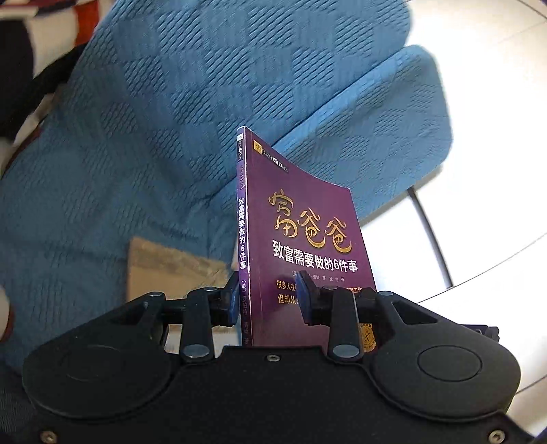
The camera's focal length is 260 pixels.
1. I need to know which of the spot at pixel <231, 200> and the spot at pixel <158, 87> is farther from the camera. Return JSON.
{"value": "spot at pixel <231, 200>"}
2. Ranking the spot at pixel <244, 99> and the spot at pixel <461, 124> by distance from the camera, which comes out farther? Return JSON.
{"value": "spot at pixel <461, 124>"}
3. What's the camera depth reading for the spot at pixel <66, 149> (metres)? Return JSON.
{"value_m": 0.282}
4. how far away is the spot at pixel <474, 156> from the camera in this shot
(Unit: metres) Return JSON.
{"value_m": 0.574}
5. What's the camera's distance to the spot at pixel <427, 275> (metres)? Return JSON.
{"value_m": 0.595}
